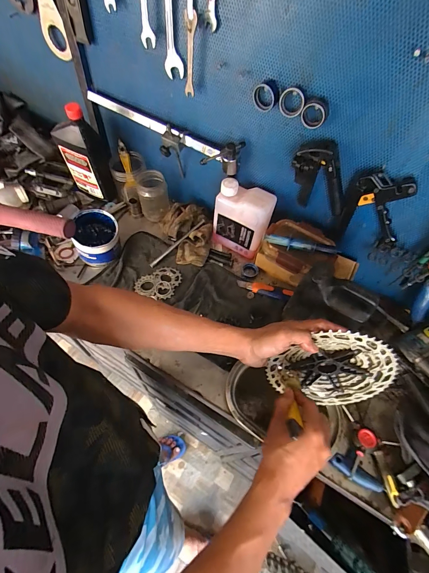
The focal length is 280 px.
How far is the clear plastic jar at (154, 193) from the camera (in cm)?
72.3
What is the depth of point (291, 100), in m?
0.449
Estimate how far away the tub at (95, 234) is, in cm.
65.6
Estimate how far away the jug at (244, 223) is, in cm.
65.6
